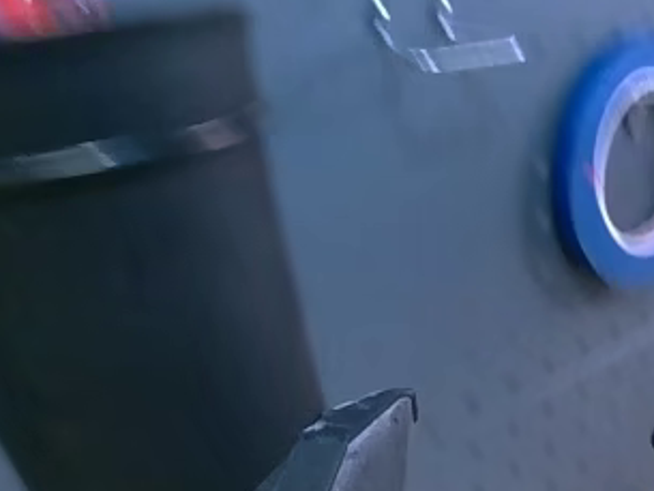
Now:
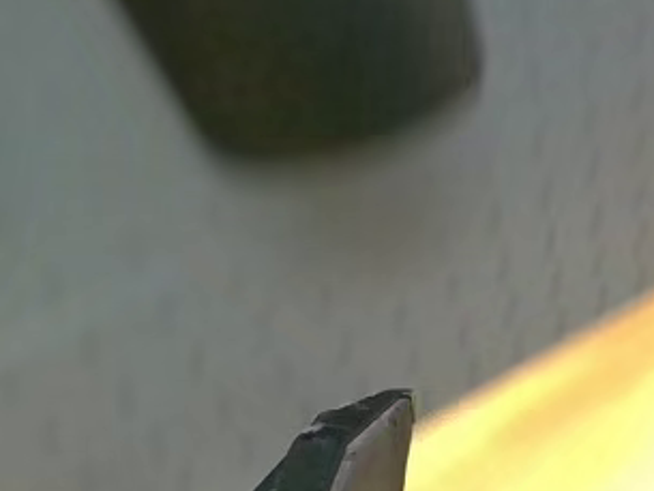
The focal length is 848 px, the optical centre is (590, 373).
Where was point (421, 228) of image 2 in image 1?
out of view
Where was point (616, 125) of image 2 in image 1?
[455, 474]
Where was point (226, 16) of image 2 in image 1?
out of view
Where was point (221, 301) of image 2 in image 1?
out of view
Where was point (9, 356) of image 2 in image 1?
out of view
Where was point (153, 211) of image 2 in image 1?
out of view
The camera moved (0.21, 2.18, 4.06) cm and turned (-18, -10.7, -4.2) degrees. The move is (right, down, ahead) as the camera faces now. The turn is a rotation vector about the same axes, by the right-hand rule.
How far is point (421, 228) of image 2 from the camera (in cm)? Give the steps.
Same point in image 1: out of view, so can't triangulate
Depth by eye ≈ 30.5 cm
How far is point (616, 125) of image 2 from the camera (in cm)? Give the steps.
Same point in image 1: (455, 474)
Lens distortion: small
Corrected for the turn = (455, 474) rotated by (18, 10.7, 4.2) degrees = (618, 200)
Parallax in y = 200 - 125 = 75 px
Pixels from centre = 200 - 373 = -173 px
Depth = (focal length × move down - pixels from centre × move ahead) / parallax = (848 × 2.18 - (-173) × 4.06) / 75 = (1848.64 - (-702.38)) / 75 = 2551.02 / 75 = 34.0 cm
